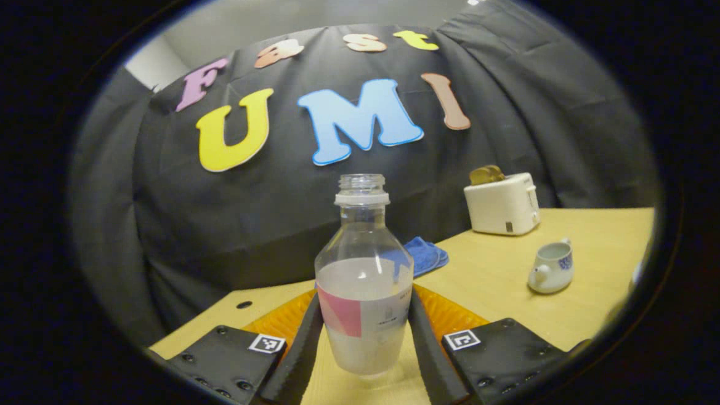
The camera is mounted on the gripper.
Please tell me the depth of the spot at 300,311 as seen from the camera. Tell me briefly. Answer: Estimated at 10.3 centimetres.
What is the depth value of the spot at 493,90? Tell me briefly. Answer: Depth: 64.0 centimetres.
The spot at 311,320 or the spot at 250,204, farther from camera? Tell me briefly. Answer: It's the spot at 250,204.
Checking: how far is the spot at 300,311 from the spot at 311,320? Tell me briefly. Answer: It comes to 1.2 centimetres.
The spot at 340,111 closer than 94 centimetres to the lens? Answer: Yes
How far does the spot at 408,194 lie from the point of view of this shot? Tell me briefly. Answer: Maybe 60.3 centimetres.
